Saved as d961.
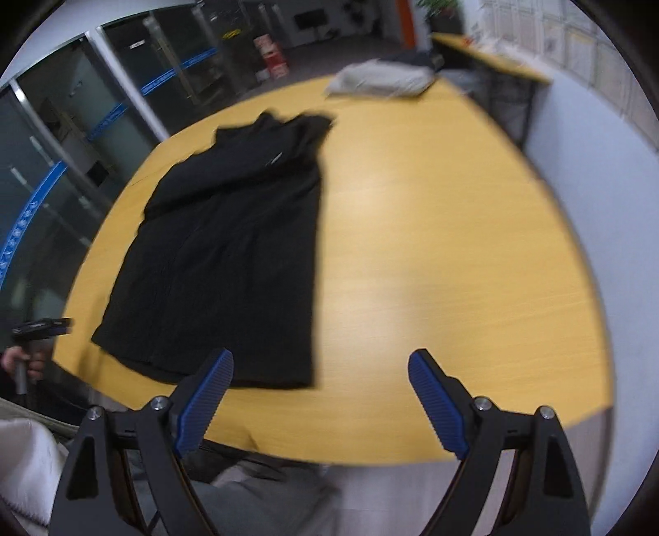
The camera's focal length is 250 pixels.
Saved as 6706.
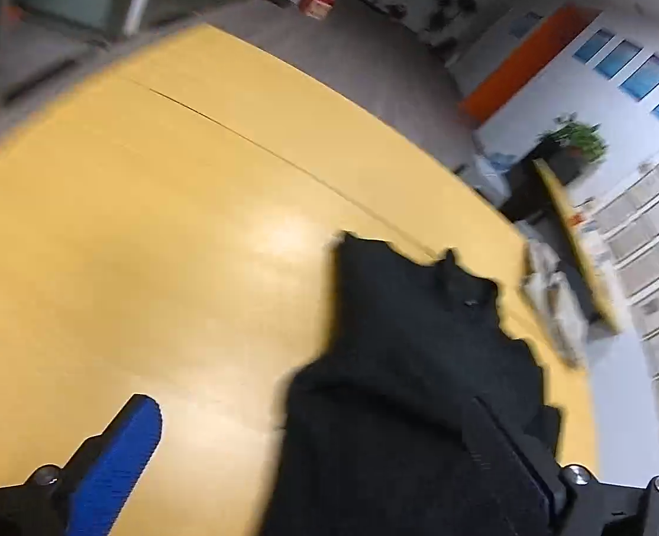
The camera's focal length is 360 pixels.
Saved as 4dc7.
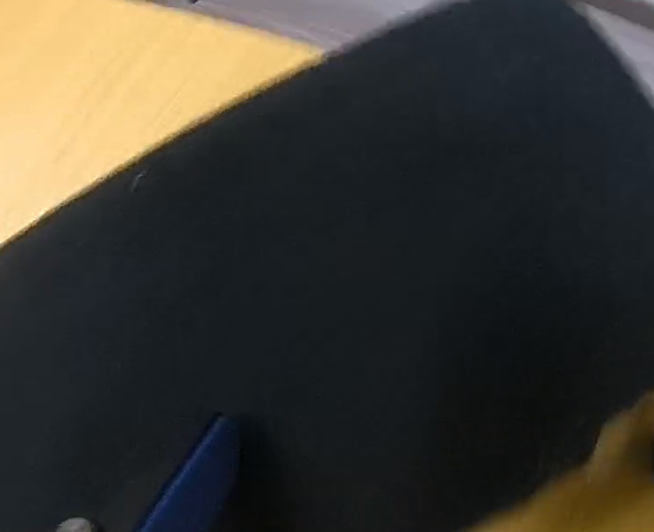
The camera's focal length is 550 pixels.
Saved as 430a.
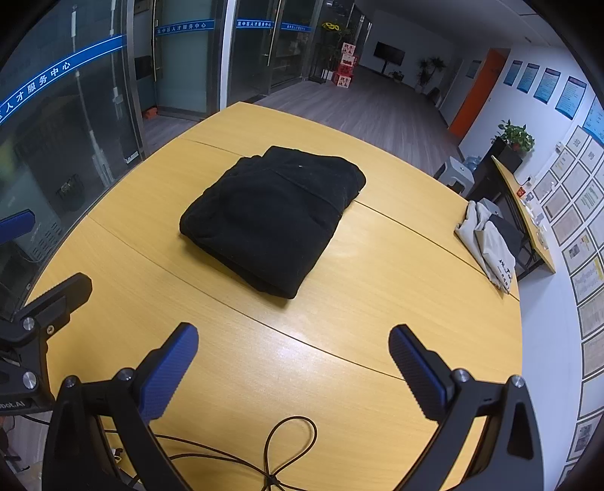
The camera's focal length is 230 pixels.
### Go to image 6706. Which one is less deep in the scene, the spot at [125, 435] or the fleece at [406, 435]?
the spot at [125, 435]

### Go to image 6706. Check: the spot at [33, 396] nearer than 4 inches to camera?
no

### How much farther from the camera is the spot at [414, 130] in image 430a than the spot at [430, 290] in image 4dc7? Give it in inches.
117.8 inches

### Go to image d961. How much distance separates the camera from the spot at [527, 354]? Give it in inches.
about 8.3 inches

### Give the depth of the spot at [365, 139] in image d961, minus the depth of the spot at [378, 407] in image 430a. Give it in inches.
5.4 inches

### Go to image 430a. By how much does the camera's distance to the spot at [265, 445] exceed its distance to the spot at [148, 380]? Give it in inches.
about 8.4 inches

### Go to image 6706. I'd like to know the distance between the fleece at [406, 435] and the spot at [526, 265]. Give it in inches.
about 30.6 inches

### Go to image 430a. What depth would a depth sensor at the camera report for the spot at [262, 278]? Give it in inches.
about 15.7 inches

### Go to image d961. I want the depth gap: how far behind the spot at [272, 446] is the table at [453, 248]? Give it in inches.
about 2.4 inches

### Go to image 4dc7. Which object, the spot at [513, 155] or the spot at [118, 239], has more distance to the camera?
the spot at [118, 239]

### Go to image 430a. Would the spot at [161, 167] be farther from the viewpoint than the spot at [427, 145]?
no

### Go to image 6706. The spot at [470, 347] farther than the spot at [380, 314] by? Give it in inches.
about 3.5 inches

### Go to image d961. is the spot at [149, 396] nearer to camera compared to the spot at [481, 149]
yes

